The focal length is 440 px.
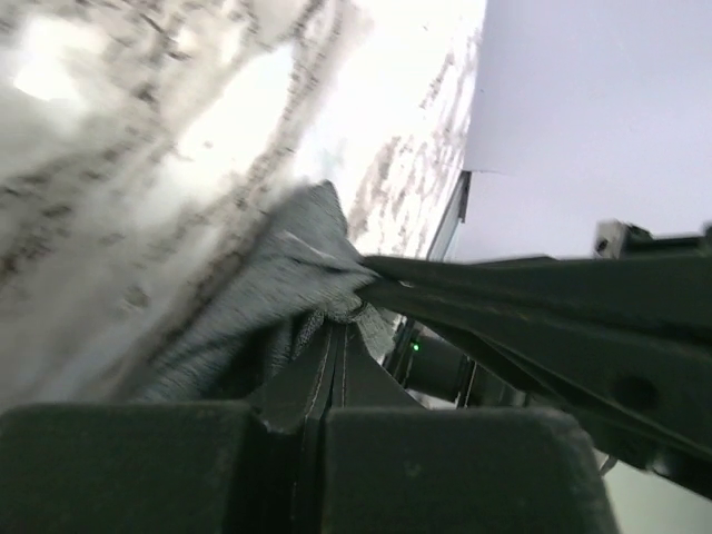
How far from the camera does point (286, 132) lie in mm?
139

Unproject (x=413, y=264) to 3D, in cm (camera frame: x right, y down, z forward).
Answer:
(1.6, -0.2, 12.9)

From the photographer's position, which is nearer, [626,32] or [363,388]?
[363,388]

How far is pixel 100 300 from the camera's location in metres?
0.09

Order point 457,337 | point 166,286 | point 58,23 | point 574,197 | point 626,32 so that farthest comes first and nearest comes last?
point 574,197 > point 626,32 > point 457,337 > point 166,286 > point 58,23

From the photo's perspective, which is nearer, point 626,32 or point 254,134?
point 254,134

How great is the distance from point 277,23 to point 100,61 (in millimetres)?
60

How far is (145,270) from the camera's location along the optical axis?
97 mm

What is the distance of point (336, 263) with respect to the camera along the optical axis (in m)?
0.13

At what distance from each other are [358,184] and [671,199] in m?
0.53

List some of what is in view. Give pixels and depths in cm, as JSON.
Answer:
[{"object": "grey cloth", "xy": [267, 300], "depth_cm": 11.6}]

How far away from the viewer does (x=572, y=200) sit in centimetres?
61.1

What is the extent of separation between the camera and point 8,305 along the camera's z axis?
70mm

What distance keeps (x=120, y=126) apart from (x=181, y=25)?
2.6 cm

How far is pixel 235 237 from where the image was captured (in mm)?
127

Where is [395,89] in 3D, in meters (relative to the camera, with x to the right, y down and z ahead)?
(0.020, -0.099, 0.235)

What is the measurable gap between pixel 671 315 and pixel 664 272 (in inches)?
0.41

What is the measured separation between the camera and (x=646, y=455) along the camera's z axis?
120mm
